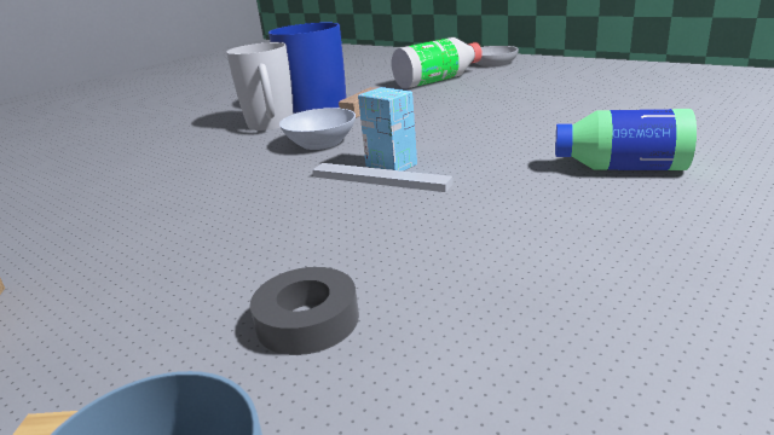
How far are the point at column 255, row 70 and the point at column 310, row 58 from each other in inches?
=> 3 in
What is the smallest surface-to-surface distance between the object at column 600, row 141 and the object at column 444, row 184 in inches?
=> 4 in
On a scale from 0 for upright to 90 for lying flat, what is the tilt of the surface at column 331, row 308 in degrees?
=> 89 degrees
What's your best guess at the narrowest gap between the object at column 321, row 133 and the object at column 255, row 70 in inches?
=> 1 in
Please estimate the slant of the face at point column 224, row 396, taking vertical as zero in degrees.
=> 0 degrees
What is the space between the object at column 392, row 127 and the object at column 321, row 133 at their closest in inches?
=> 2 in
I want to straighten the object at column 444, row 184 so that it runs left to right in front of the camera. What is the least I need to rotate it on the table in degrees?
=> 26 degrees
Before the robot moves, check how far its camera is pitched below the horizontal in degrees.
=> 27 degrees
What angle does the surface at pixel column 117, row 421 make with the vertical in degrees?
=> 1 degree
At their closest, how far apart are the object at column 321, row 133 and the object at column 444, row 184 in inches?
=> 2 in
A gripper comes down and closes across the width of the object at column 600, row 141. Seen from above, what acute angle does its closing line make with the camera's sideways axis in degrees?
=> 74 degrees
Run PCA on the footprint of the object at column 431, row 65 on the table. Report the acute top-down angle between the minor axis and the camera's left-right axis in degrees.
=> 61 degrees
